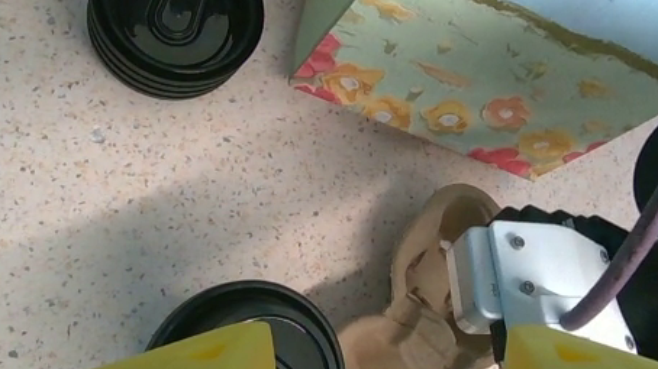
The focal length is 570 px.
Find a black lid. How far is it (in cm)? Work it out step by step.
Location: (176, 13)
Edges: (89, 11), (263, 11)
Span in the image = 263 − 89 = 174 px
Real span ≈ 8.9 cm
Depth = focal length × real span / span in the image = 570 × 8.9 / 174 = 29.2 cm
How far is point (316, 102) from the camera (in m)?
0.391
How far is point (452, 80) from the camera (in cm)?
35.0
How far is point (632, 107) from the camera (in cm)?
35.7
